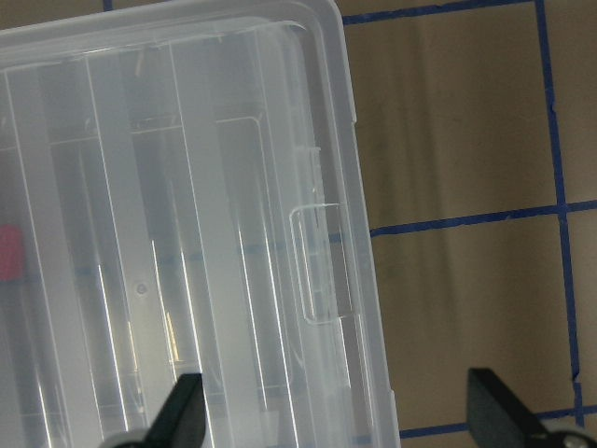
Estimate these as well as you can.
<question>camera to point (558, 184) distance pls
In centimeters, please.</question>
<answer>49.1cm.</answer>
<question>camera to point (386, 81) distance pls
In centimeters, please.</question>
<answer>48.3cm.</answer>
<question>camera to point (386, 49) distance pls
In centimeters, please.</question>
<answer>48.1cm.</answer>
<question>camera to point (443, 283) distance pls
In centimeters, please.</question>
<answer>49.9cm.</answer>
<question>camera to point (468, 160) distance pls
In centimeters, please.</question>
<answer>49.0cm.</answer>
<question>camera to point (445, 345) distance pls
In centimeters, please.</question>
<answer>50.5cm.</answer>
